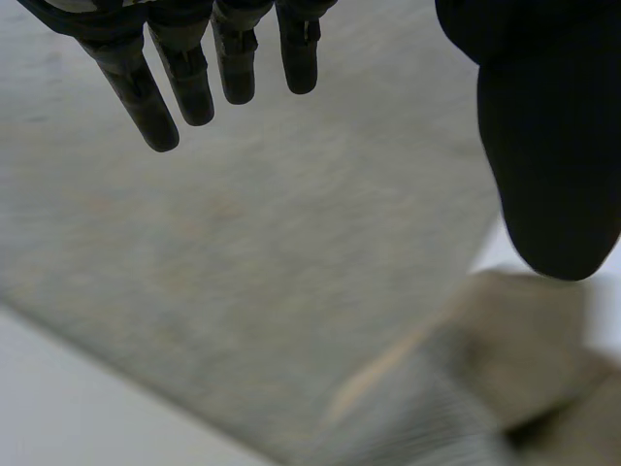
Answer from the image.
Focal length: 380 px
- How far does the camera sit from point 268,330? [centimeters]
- Approximately 61.9 centimeters
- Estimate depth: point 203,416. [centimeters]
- Approximately 61.8 centimeters
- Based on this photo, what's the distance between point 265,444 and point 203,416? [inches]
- Approximately 4.4 inches
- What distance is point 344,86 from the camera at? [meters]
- Approximately 0.624 meters
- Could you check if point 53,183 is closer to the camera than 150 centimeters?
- Yes
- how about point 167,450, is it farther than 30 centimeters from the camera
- Yes
